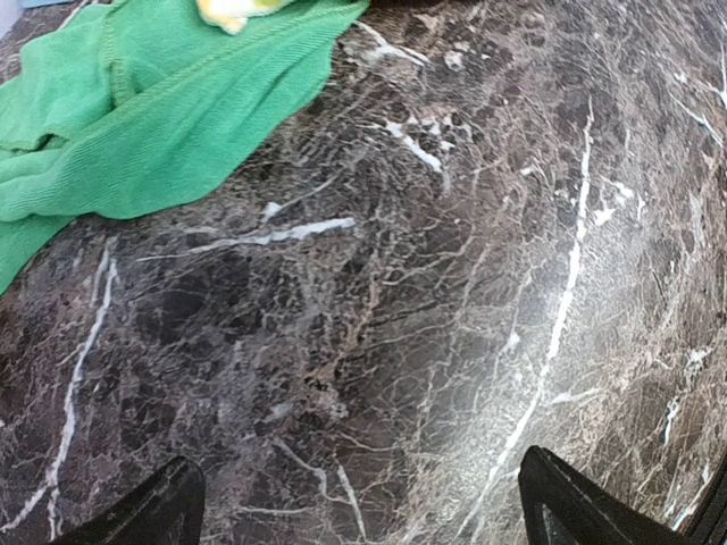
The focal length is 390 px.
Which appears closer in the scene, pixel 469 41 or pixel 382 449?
pixel 382 449

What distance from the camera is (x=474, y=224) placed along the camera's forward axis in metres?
0.194

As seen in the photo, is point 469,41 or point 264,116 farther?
point 469,41

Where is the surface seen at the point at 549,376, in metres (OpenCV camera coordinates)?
(0.103, 0.054, 0.183)

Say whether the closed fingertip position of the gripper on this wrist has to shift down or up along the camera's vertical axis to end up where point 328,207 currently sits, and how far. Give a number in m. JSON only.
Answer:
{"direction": "up", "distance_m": 0.087}

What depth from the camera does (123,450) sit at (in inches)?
6.69

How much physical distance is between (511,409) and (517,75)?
198mm

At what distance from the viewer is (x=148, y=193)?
6.64 inches

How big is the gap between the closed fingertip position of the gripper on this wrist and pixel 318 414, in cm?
8.8

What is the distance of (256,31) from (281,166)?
0.261 feet

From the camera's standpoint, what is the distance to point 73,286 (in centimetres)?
18.2

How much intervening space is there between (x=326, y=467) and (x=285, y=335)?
68mm

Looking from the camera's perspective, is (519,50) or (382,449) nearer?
(382,449)

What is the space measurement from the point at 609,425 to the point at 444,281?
13.2 cm

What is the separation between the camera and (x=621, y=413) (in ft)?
0.592

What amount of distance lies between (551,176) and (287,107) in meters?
0.150

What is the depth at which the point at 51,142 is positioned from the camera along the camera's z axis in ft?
0.530

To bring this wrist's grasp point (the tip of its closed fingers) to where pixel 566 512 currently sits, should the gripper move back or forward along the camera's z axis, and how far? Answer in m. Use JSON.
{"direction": "back", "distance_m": 0.027}

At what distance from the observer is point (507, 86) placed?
0.208 metres

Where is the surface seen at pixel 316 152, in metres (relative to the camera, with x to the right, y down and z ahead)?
(-0.020, -0.063, 0.197)

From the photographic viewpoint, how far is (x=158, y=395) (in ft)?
0.576

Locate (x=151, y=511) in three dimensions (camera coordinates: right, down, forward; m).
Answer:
(-0.043, 0.051, 0.065)

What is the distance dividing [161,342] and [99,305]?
4.5 centimetres

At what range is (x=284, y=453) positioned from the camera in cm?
17.4

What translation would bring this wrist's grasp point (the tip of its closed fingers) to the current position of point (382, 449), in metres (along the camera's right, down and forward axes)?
(0.011, 0.031, 0.083)
